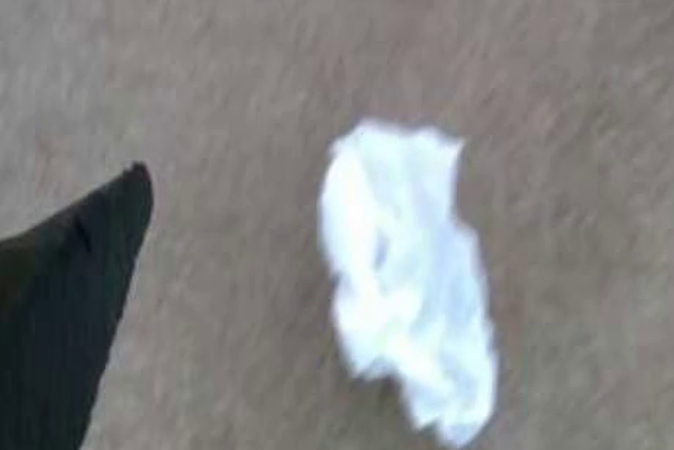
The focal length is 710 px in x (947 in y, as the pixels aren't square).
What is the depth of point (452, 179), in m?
0.212
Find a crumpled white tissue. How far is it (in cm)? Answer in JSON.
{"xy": [408, 280], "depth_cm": 19.1}
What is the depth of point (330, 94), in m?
0.219
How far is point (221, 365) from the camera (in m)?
0.209
